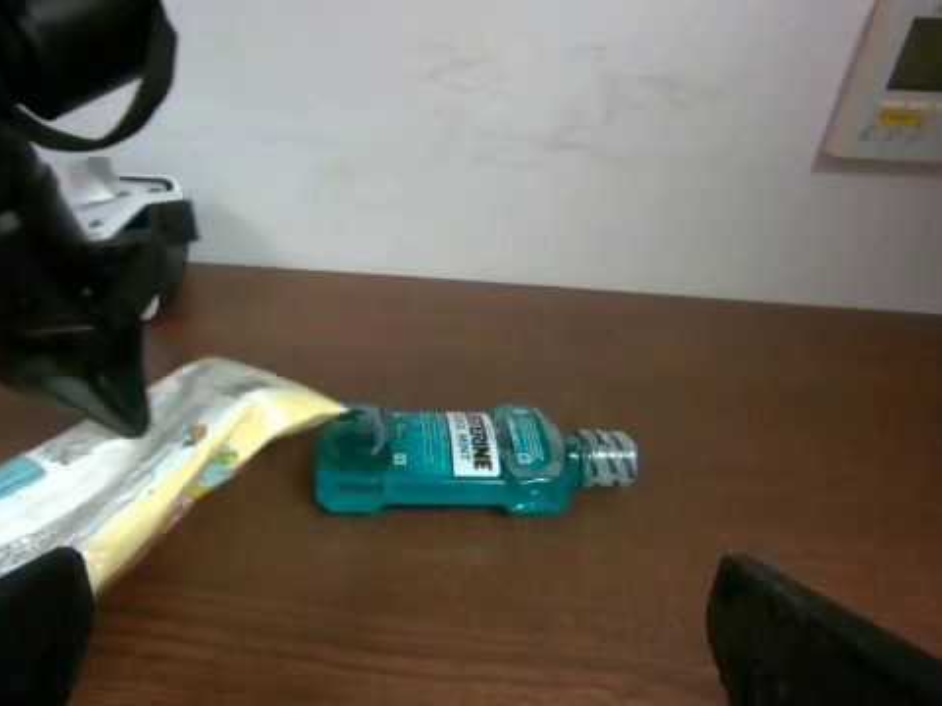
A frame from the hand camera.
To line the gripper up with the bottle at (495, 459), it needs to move 5.0 cm to the right.
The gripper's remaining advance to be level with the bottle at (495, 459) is 20.8 cm.
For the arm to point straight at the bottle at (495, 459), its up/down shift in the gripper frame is 11.9 cm down.
